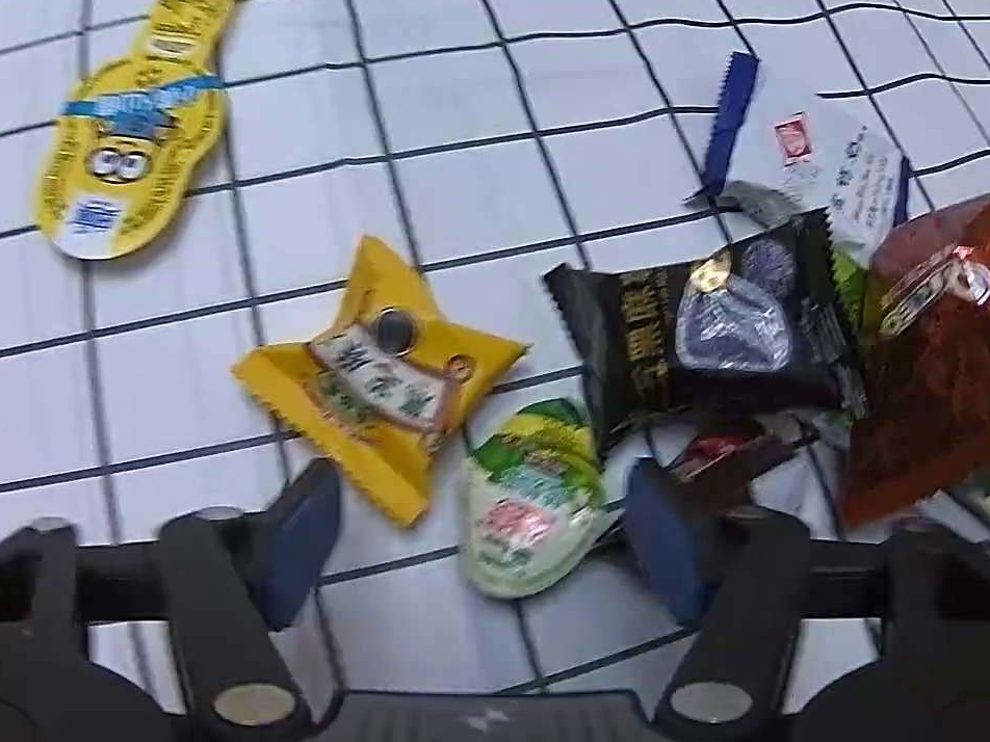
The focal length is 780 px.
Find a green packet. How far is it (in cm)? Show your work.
Position in the image: (528, 496)
Edges: (463, 518), (603, 481)
Size in the image = √((603 − 463)² + (518 − 481)²) = 145 px
True size ≈ 3.4 cm
Distance from the camera = focal length × true size ÷ size in the image = 780 × 3.4 ÷ 145 = 18.3 cm
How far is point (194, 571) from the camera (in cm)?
8.7
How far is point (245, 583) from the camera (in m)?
0.09
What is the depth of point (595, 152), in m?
0.24
